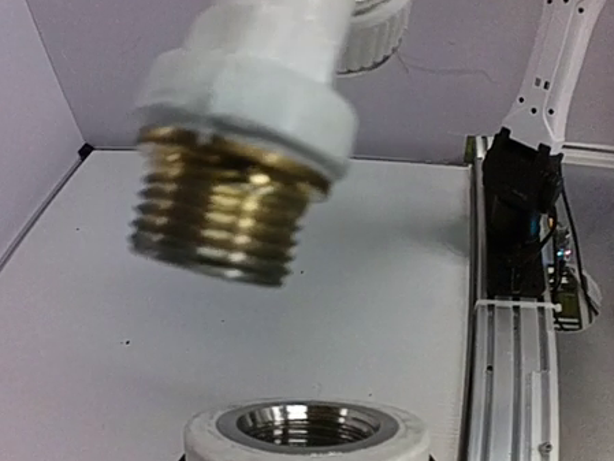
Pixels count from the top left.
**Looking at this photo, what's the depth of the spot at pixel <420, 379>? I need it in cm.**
That's 45.9 centimetres.

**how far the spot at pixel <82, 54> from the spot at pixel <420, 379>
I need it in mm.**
They're about 748 millimetres apart.

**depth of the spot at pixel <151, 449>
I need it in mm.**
Approximately 439 millimetres.

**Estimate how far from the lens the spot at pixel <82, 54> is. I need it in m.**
Looks like 0.726 metres.

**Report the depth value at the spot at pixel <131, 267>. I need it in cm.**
That's 62.3 centimetres.

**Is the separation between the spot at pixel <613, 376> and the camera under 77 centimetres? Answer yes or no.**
Yes

